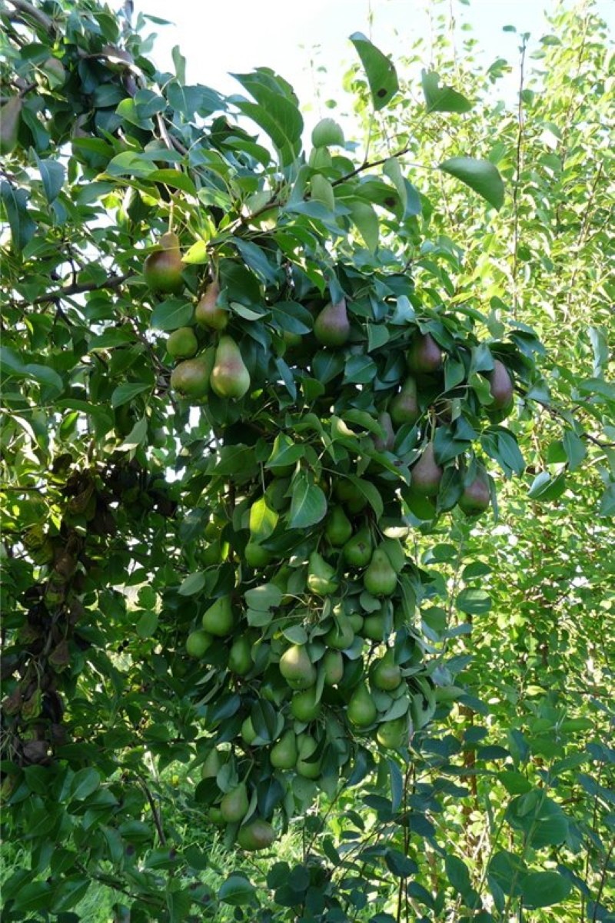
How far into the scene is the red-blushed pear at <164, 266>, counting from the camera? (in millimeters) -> 1789
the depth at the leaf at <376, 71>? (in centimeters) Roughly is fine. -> 174
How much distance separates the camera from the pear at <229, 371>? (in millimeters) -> 1771
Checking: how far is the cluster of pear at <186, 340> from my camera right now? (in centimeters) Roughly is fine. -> 183
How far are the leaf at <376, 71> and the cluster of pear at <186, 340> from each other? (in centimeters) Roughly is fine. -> 47
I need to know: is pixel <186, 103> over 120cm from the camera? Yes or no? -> Yes.
